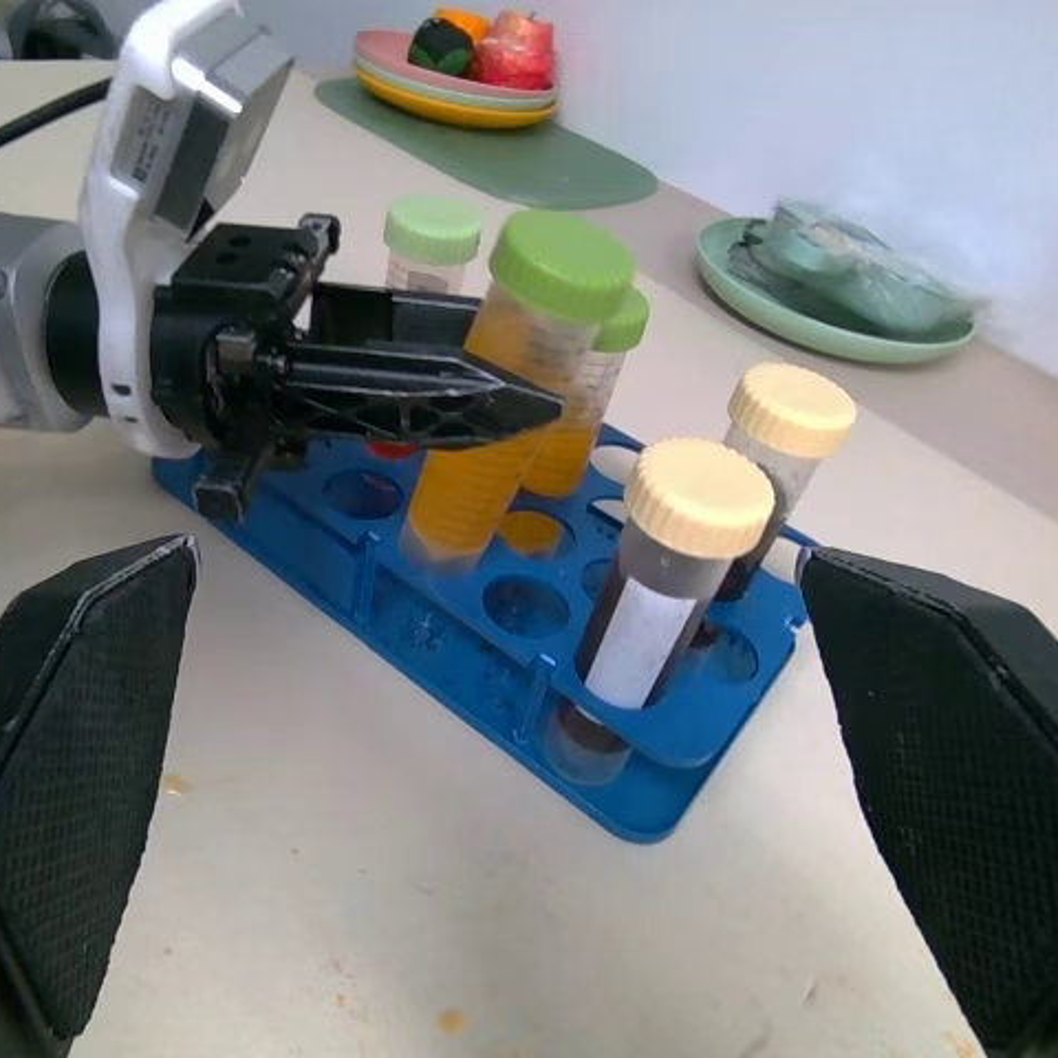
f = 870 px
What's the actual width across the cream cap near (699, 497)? 33 mm
